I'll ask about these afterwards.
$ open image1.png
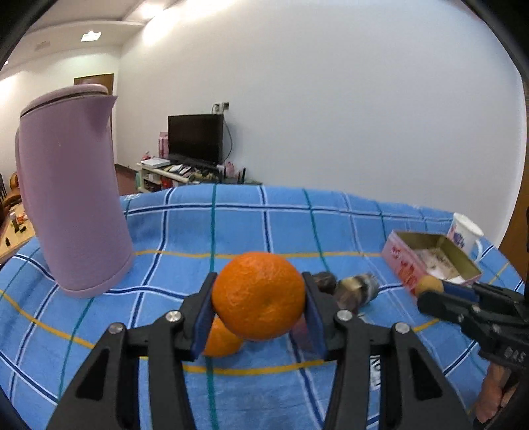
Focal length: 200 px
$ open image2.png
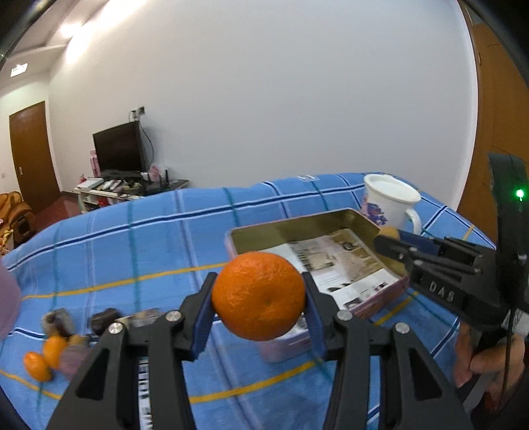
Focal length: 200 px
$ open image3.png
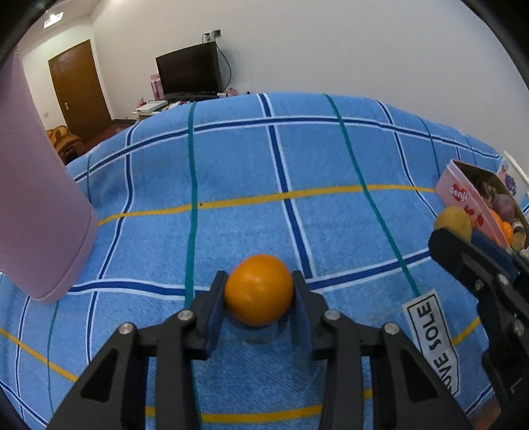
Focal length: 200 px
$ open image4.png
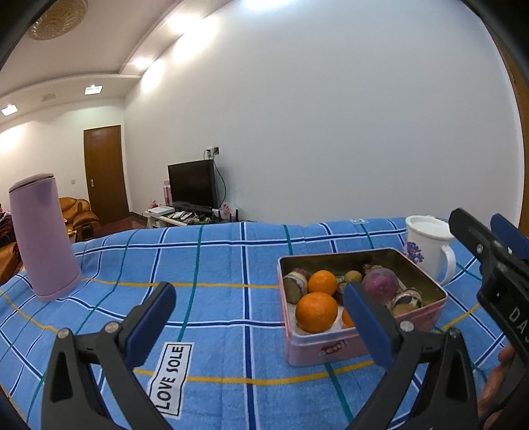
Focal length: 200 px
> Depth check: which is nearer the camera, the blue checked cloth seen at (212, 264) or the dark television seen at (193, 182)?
The blue checked cloth
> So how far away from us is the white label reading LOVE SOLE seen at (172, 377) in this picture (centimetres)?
Approximately 14.2 cm
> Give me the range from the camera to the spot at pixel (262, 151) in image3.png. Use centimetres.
Approximately 17.8 cm
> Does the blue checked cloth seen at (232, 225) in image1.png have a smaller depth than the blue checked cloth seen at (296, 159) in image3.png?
No
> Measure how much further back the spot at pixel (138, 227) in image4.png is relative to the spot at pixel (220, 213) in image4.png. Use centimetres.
Approximately 157.6 cm
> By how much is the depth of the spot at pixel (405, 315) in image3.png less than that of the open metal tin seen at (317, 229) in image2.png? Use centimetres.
19.5 cm
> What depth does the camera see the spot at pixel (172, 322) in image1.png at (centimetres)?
Approximately 7.1 cm
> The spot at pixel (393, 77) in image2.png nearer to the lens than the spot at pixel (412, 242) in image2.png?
No
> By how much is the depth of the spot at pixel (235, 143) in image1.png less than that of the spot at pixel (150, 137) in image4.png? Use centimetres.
94.0 cm
